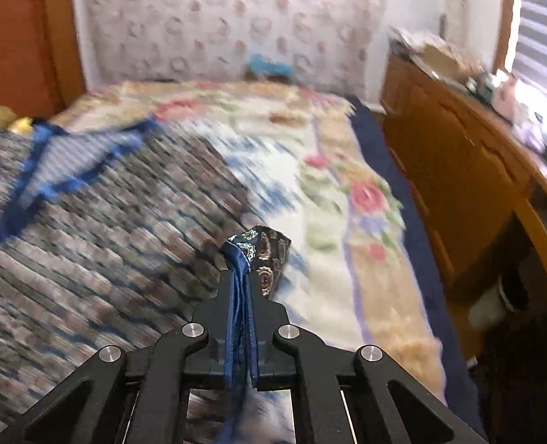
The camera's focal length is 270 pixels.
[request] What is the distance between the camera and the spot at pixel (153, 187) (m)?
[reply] ~0.241 metres
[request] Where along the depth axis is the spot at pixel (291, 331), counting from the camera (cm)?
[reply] ~7.9 centimetres
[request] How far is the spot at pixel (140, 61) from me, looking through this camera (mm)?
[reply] ~1635 millimetres
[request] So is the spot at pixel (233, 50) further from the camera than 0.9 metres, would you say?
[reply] yep
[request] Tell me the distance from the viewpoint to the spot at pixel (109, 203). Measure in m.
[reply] ~0.219 metres
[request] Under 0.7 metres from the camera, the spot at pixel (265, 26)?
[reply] nope
